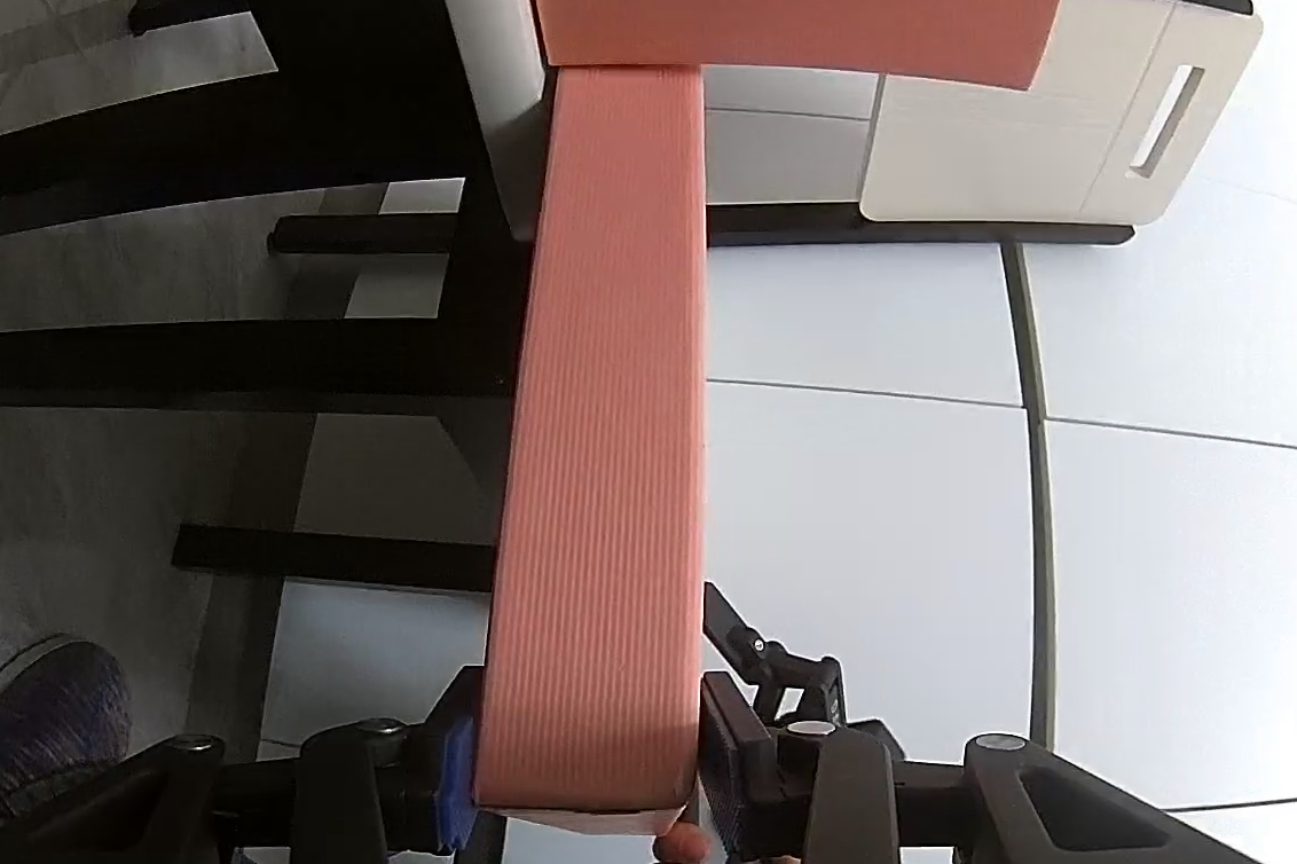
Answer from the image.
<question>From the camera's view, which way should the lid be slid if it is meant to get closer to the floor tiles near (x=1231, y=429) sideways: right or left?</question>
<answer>right</answer>
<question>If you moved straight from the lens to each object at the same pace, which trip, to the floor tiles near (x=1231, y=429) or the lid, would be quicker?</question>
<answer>the lid</answer>
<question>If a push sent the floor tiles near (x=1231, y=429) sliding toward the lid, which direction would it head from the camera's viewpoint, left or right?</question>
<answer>left</answer>
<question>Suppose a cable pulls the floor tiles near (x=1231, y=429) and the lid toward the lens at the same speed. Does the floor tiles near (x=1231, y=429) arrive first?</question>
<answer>no</answer>
